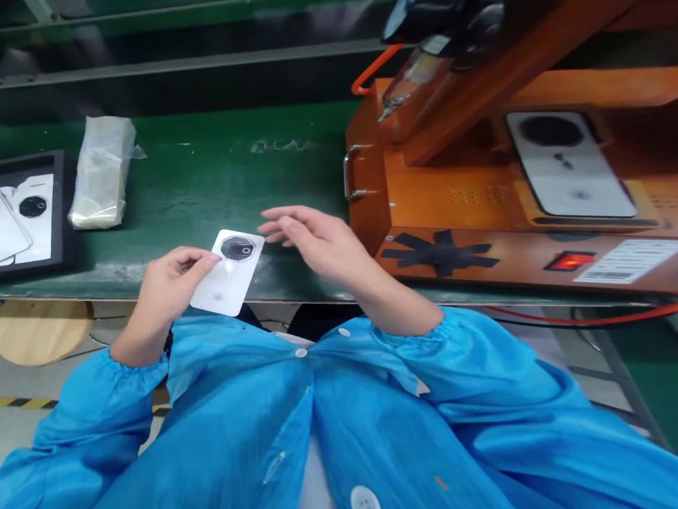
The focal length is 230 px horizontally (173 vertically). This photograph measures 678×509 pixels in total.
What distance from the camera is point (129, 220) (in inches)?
10.81

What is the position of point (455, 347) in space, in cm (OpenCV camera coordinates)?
(9.3, 11.2, 27.7)

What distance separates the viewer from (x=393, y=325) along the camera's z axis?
27.9cm

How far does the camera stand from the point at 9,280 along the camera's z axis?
6.89 inches

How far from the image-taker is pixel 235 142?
1.302 ft

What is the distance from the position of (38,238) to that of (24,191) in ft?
0.406

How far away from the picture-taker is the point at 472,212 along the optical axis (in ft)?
1.092

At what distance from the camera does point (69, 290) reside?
0.682ft

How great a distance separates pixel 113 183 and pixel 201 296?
280 mm

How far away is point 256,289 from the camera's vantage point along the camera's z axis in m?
0.325

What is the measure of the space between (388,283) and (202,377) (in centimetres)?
33.1

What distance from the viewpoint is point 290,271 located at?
14.22 inches

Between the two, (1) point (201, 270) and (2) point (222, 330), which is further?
(2) point (222, 330)

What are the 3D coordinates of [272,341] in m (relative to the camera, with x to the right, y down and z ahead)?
(-0.099, 0.195, 0.375)

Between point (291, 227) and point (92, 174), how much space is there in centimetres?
34.1

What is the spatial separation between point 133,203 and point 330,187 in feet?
1.106

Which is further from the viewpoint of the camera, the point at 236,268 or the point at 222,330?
the point at 222,330

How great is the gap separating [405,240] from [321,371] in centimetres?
23.4

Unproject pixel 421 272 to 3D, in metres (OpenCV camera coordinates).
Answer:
(0.087, 0.029, 0.350)

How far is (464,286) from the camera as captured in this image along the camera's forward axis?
440 mm

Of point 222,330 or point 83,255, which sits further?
point 222,330
